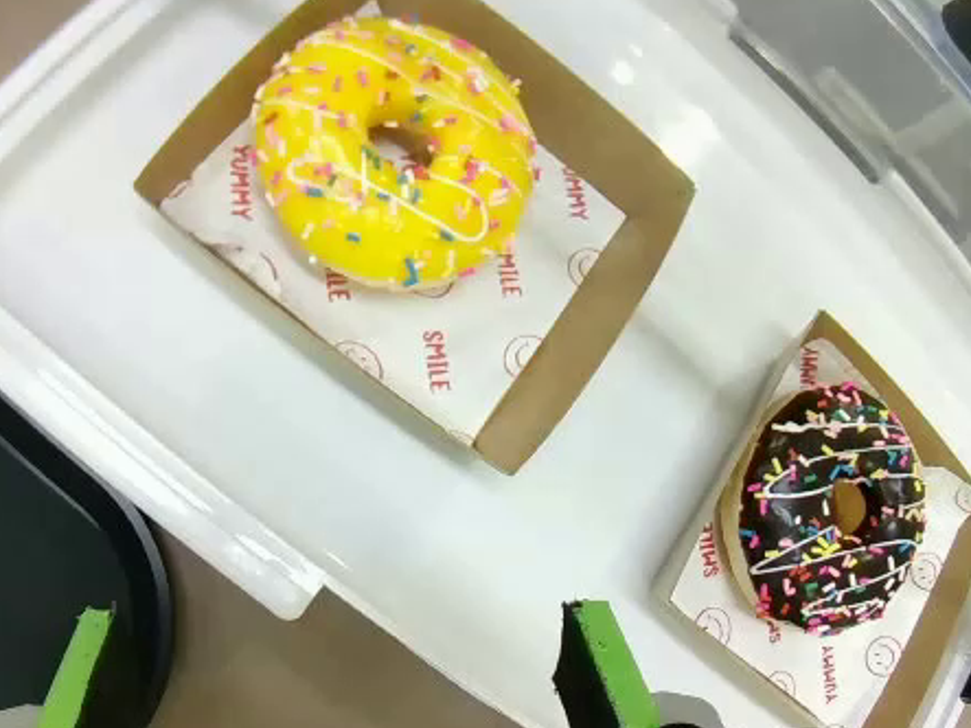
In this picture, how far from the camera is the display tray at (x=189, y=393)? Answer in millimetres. Around 242 millimetres.
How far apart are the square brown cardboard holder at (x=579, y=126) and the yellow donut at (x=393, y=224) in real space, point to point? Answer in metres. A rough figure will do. I get 0.09 metres.
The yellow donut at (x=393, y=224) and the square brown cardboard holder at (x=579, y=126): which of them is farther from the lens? The square brown cardboard holder, by depth.
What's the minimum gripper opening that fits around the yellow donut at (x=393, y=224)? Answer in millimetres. That'd be about 88 millimetres.
